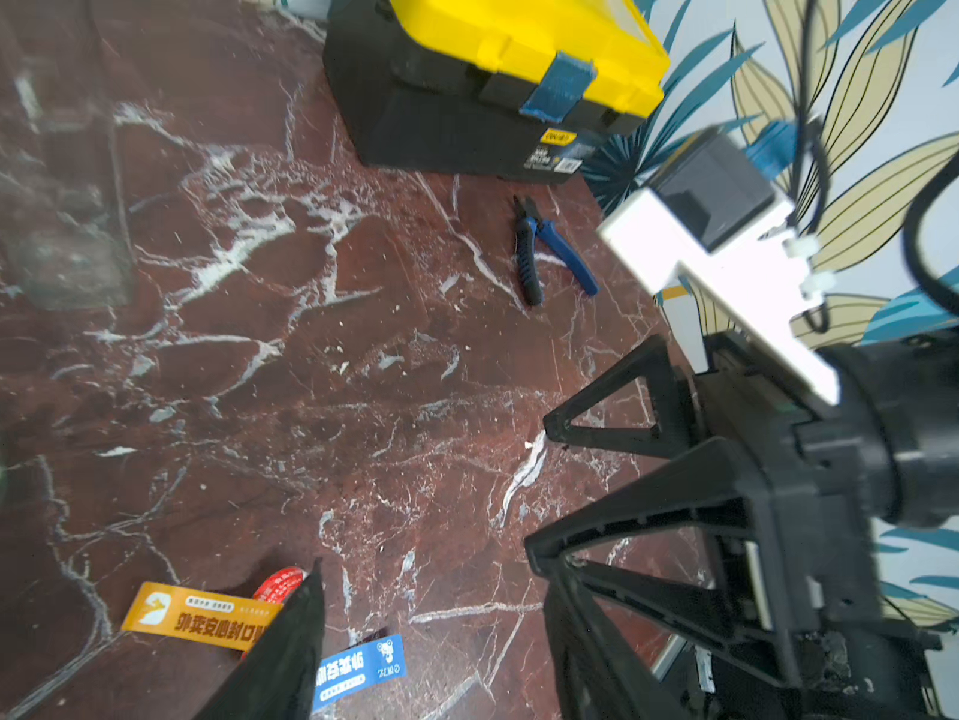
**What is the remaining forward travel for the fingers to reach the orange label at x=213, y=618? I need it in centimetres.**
6.9

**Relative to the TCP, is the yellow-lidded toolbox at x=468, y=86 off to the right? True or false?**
True

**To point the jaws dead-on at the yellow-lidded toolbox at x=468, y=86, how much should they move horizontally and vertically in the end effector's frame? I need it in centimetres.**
2.7 to the right, then 12.8 up

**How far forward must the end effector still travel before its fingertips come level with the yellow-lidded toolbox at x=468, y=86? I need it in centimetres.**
35.0

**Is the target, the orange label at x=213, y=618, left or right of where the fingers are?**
left

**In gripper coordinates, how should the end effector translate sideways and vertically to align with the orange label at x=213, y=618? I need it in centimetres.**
11.8 to the left, then 12.2 down

